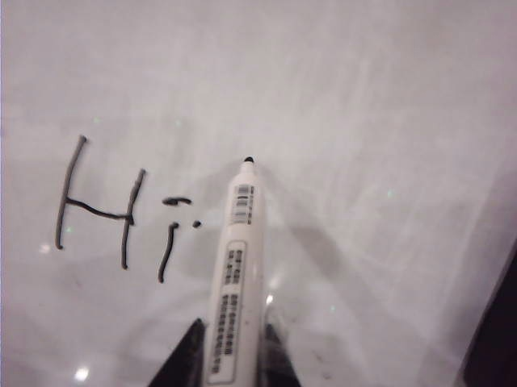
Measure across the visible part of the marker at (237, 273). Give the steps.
Actual span ≈ 1.5 cm
Edges: (214, 271), (263, 277)
Span in pixels = √((263 - 214)² + (277 - 271)²) = 49 px
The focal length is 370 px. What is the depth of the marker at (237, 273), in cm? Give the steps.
Distance = focal length × actual span / span in pixels = 370 × 1.5 / 49 = 11.3 cm
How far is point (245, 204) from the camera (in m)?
0.138
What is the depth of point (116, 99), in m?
0.194
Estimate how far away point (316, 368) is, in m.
0.224
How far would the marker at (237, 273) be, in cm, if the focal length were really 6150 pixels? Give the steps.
Distance = focal length × actual span / span in pixels = 6150 × 1.5 / 49 = 188.3 cm
